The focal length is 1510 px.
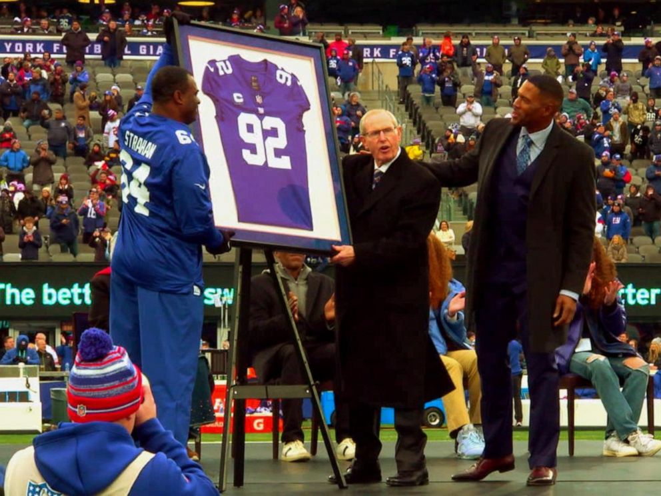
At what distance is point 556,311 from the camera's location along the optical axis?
7.01 meters

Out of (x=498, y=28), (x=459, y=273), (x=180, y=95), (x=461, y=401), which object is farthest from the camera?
(x=498, y=28)

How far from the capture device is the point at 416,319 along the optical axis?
735 centimetres

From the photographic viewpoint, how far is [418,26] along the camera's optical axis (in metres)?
42.4

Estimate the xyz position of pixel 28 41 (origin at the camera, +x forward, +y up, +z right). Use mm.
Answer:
(36969, 5052, -7362)

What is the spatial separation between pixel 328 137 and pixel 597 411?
727cm

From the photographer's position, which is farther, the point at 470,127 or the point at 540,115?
the point at 470,127

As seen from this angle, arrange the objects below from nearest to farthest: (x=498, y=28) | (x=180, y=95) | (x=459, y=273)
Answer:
(x=180, y=95)
(x=459, y=273)
(x=498, y=28)

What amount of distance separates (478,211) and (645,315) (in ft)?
62.7

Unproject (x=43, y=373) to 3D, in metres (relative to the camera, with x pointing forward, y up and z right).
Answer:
(16.12, -1.34, -3.06)

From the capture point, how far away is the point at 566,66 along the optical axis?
3628 centimetres

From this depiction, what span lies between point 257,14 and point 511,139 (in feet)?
118

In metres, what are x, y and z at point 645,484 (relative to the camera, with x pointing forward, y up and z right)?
(7.02, -1.10, 1.46)

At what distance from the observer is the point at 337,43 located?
35.8 metres

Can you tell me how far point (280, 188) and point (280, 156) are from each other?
0.15 m

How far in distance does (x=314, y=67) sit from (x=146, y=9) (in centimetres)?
3800

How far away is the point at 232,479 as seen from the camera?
743 cm

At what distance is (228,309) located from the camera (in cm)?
2548

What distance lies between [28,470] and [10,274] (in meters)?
21.3

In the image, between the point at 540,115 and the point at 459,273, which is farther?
the point at 459,273

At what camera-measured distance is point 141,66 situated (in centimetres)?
3631

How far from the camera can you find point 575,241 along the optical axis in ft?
23.3

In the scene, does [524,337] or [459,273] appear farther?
[459,273]
